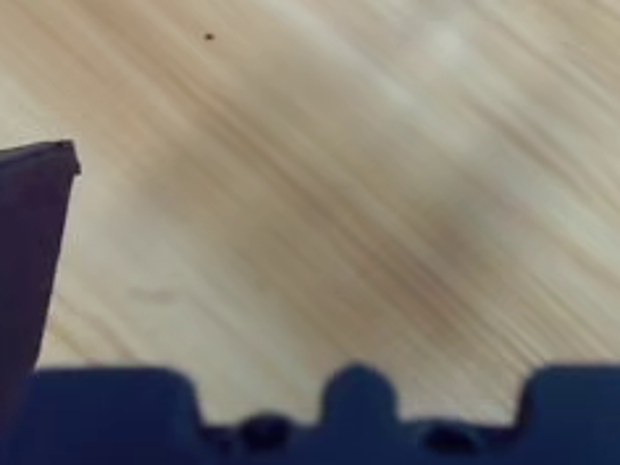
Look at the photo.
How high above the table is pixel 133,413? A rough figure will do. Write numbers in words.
twenty centimetres

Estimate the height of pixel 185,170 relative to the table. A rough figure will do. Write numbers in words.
zero centimetres

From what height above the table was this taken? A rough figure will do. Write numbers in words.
twenty-six centimetres

